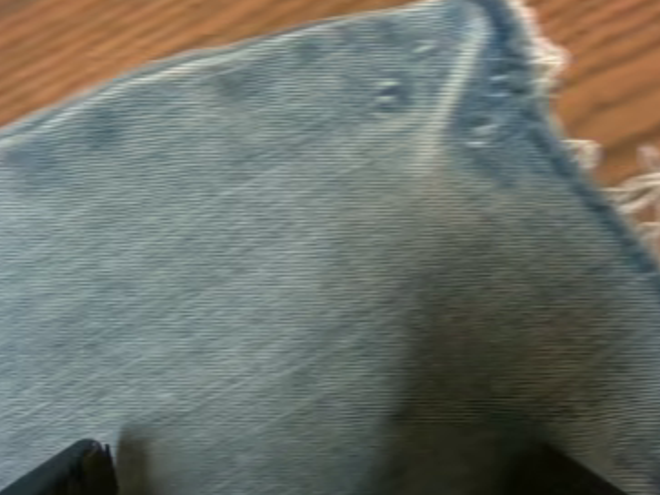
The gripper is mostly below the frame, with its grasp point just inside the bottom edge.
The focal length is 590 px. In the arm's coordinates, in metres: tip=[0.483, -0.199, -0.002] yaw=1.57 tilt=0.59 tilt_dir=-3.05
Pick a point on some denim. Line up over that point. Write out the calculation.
Denim: at (282, 266)
Going straight down, the gripper lands at: (312, 465)
Offset right in the picture ≈ -0.006 m
Offset up in the picture ≈ 0.035 m
Picture right, in the arm's axes = (cos(yaw), sin(yaw)) = (cos(1.57), sin(1.57)) = (0.001, 1.000)
Picture up, in the arm's axes = (-sin(yaw), cos(yaw)) = (-1.000, 0.001)
Move = offset right · picture right + offset up · picture up = -0.006 · (0.001, 1.000) + 0.035 · (-1.000, 0.001) = (-0.035, -0.006) m
Goal = tip + move = (0.483, -0.199) + (-0.035, -0.006) = (0.448, -0.205) m
Distance to move = √((-0.035)² + (-0.006)²) = 0.036 m
Lined up before moving (within 0.02 m)? 0.036 ≥ 0.02, so no
